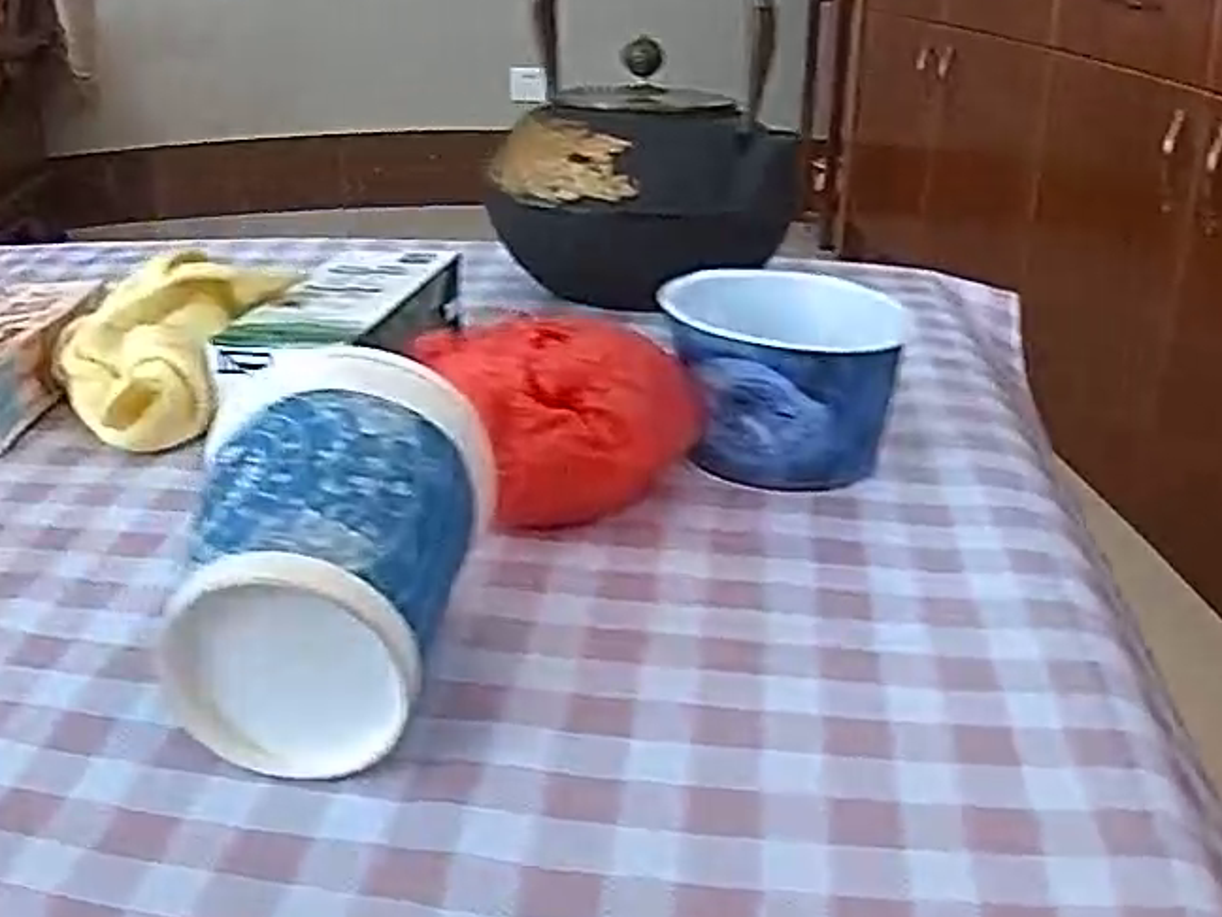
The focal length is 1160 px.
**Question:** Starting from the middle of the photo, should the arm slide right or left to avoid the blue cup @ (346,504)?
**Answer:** right

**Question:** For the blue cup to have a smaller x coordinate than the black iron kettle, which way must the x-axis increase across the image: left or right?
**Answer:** right

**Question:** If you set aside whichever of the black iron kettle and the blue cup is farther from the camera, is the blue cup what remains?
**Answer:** yes

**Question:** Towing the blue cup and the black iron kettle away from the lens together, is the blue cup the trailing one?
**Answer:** yes

